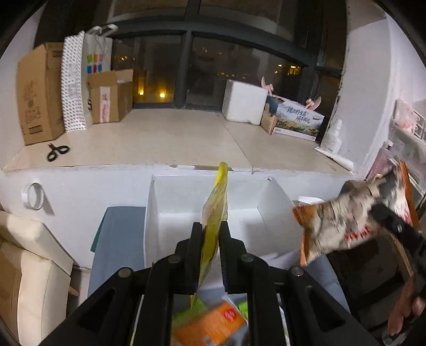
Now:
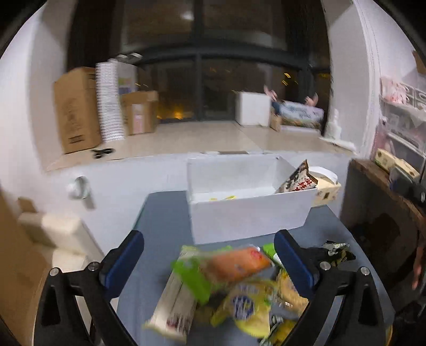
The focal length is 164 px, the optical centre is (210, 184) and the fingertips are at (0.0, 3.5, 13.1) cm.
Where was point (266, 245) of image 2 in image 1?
[241, 304]
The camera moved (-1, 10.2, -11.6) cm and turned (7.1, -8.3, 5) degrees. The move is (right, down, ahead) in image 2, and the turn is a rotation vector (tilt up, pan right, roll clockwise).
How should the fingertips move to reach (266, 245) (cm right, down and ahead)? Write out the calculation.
Match in image 1: (241, 304)
Lens distortion: too large to triangulate
Estimated depth ≈ 30.4 cm
Right of the camera ≈ 11.6 cm
Down from the camera ≈ 12.5 cm
From the fingertips = (right, down, depth) - fingertips = (11.6, 12.5, 30.4) - (0.0, 3.5, 13.1) = (11.6, 9.0, 17.3) cm
Between the fingers? no
